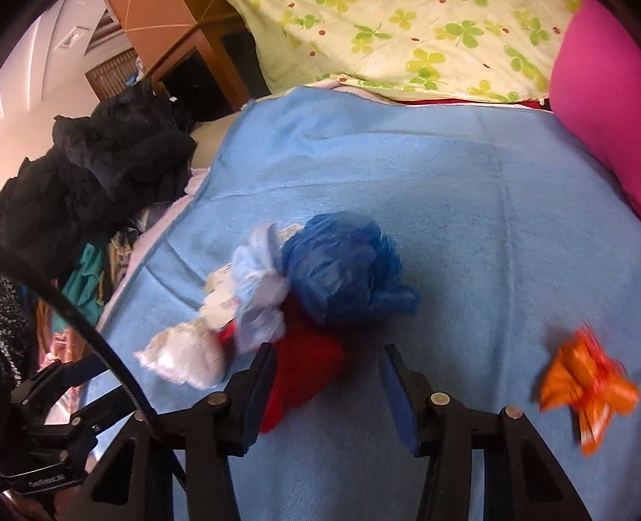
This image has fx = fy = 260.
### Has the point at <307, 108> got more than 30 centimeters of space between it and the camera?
Yes.

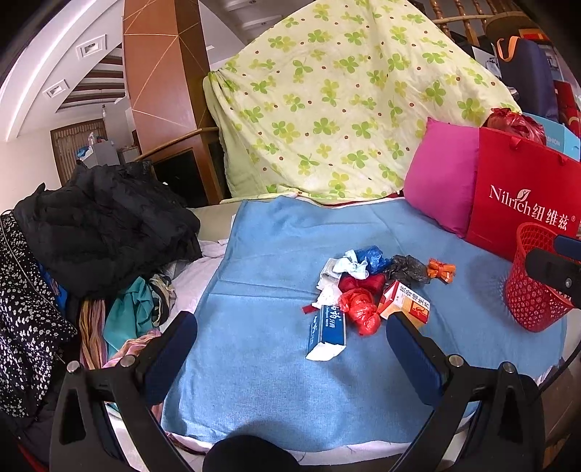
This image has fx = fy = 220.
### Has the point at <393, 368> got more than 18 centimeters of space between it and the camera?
Yes.

